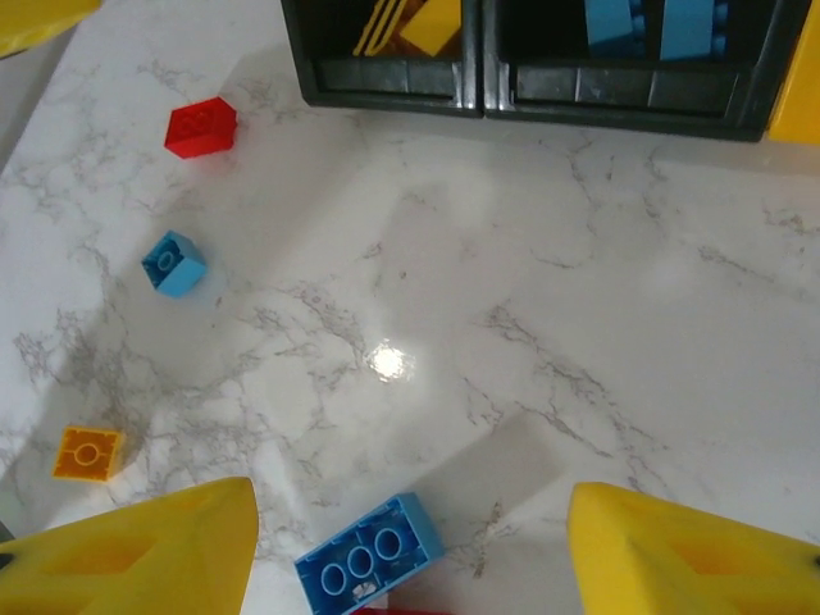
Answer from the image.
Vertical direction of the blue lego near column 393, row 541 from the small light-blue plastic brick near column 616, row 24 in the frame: down
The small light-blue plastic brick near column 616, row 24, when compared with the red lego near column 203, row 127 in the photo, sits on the right.
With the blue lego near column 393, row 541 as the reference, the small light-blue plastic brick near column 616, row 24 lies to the right in the picture.
